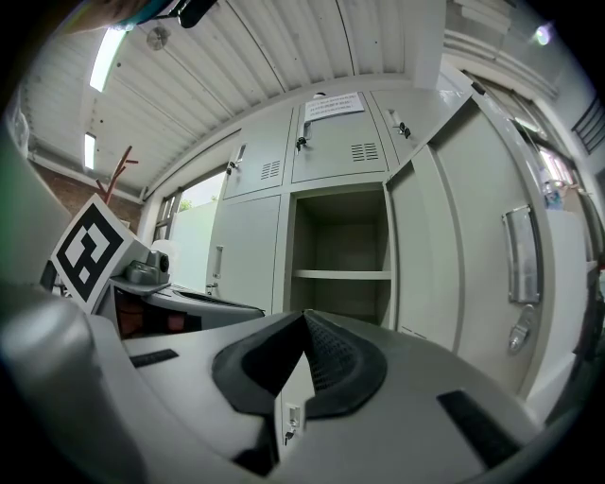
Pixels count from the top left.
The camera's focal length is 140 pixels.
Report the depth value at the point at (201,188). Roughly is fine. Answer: 2069 millimetres
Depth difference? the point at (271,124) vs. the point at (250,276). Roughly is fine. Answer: 124 millimetres
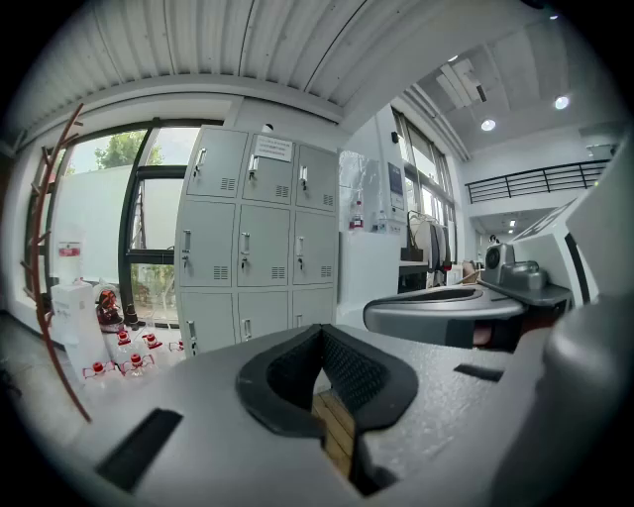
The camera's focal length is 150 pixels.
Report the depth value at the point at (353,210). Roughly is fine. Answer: 1031 millimetres
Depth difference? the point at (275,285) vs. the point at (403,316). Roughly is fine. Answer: 690 millimetres
